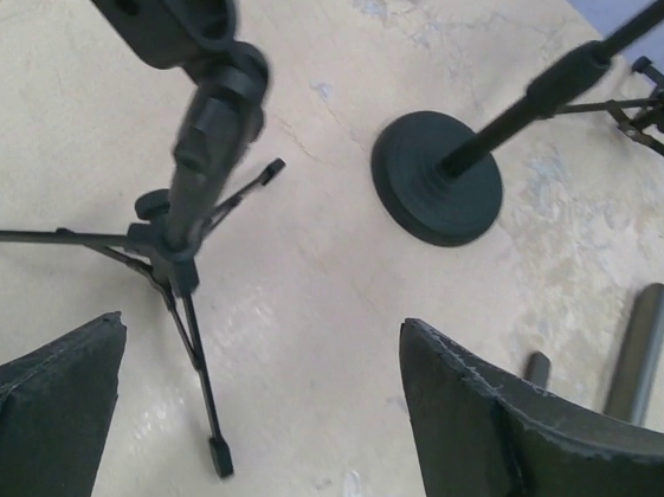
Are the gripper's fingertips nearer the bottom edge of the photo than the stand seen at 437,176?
Yes.
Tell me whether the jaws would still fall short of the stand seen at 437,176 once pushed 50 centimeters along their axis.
No.
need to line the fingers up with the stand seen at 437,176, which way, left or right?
Right.
